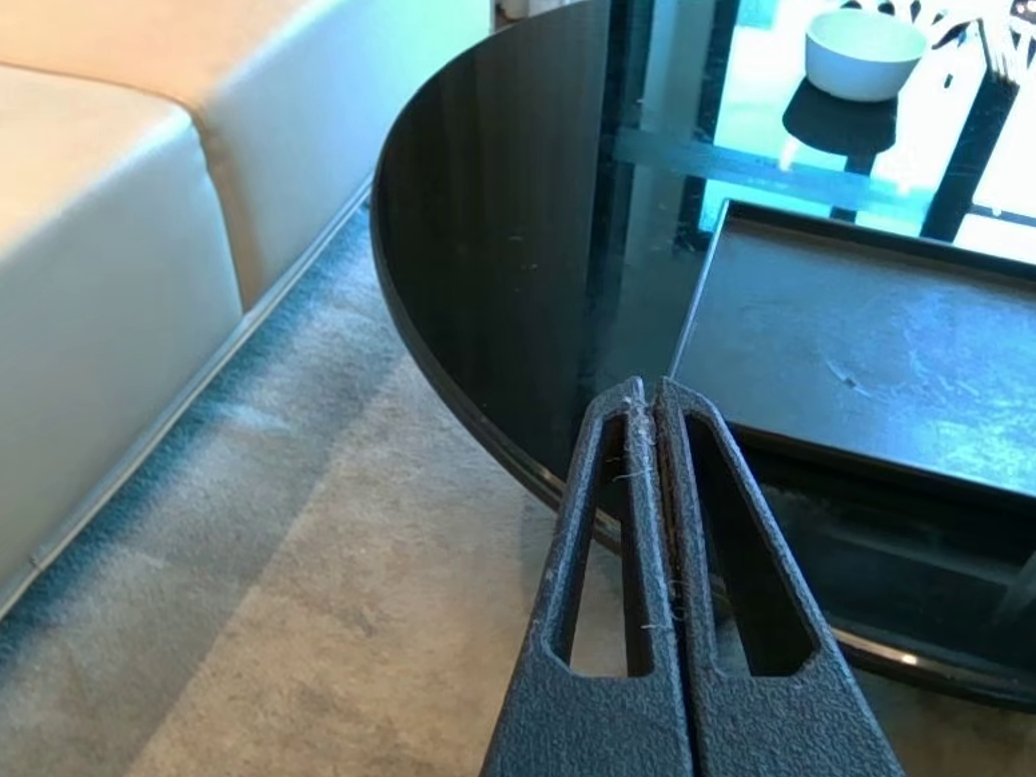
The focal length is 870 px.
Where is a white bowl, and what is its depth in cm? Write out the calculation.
Pixel: (868, 47)
Endpoints: (807, 46), (915, 64)
Span in the image = sqrt((915 - 807)**2 + (64 - 46)**2) = 109 px
Physical span ~ 10.2 cm
Depth = focal length * physical span / span in the image = 870 * 10.2 / 109 = 81.4 cm
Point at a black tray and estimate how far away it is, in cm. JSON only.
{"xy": [1004, 387], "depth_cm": 55.2}
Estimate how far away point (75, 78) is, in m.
0.851
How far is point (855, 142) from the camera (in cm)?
78.2
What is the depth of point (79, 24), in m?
0.913
